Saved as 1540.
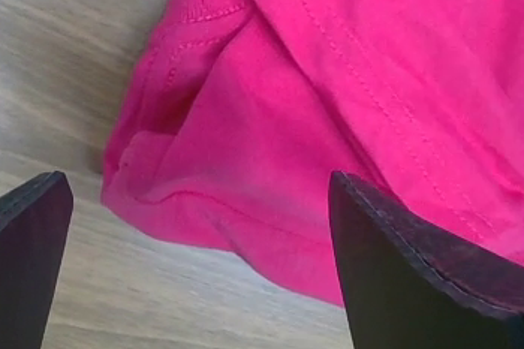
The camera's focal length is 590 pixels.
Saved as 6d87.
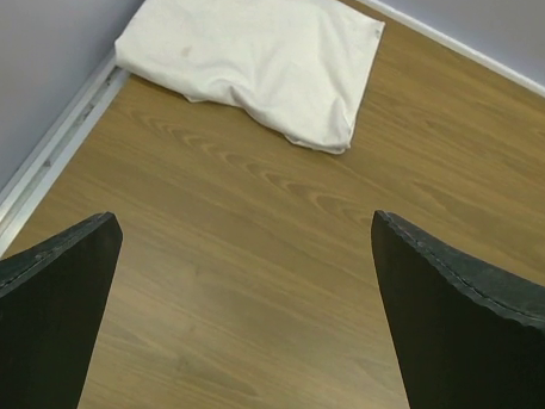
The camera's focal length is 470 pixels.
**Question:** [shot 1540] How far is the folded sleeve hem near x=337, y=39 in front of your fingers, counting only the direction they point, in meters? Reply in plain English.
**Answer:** Moving straight along its axis, the tool tip reaches the level of the folded sleeve hem near x=337, y=39 after 0.074 m.

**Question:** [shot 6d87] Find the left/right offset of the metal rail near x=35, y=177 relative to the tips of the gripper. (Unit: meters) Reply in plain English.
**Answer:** The lateral shift required before the jaws line up with the metal rail near x=35, y=177 is 0.233 m to the left.

